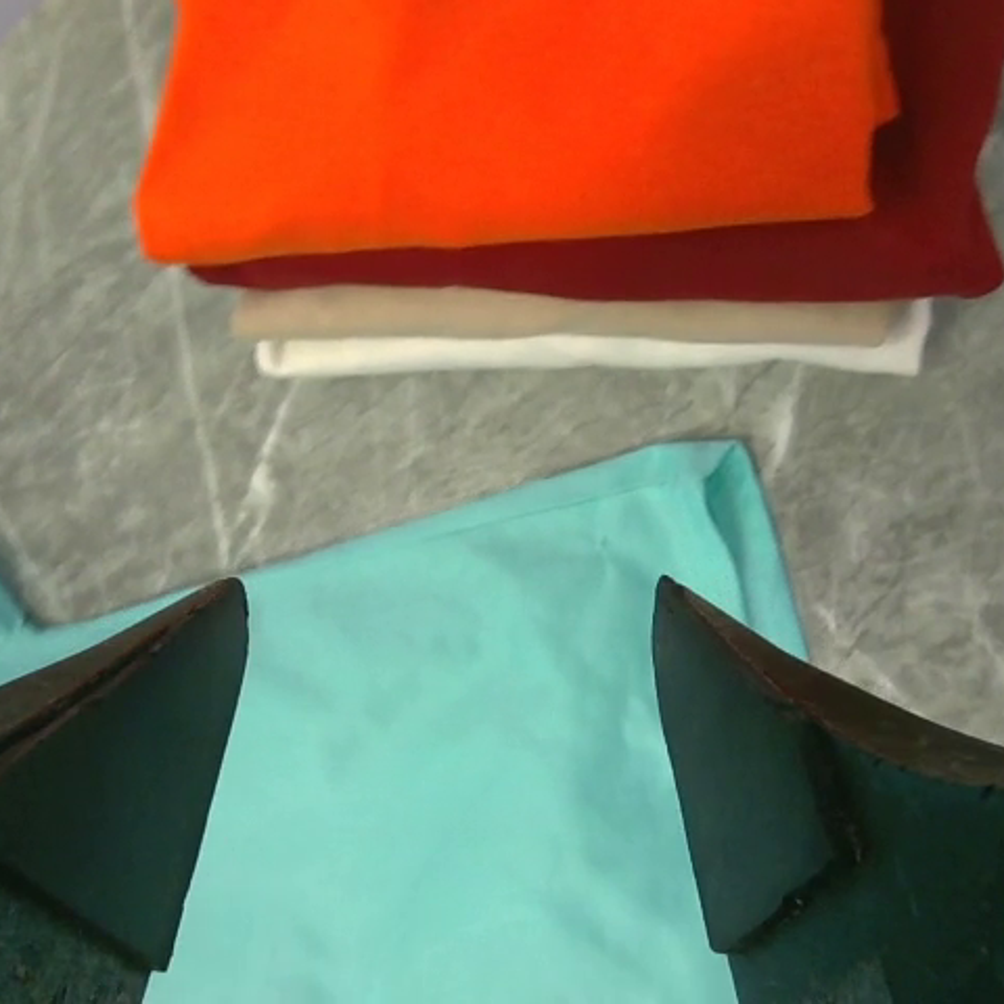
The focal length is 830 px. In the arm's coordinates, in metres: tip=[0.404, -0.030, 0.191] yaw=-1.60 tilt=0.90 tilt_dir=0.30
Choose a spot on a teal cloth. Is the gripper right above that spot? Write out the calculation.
Teal cloth: pixel (446, 820)
Where the gripper would land: (640, 529)
Error right in the image ≈ -0.081 m
Error up in the image ≈ -0.126 m
Image right, in the arm's axes = (cos(yaw), sin(yaw)) = (cos(-1.60), sin(-1.60)) = (-0.029, -1.000)
Image up, in the arm's axes = (-sin(yaw), cos(yaw)) = (1.000, -0.029)
Move = error right * image right + error up * image up = -0.081 * (-0.029, -1.000) + (-0.126) * (1.000, -0.029) = (-0.124, 0.085) m
Goal = tip + move = (0.404, -0.030) + (-0.124, 0.085) = (0.280, 0.055) m
Distance to move = sqrt((-0.124)^2 + 0.085^2) = 0.150 m
Lined up (within 0.02 m)? 0.150 >= 0.02, so no
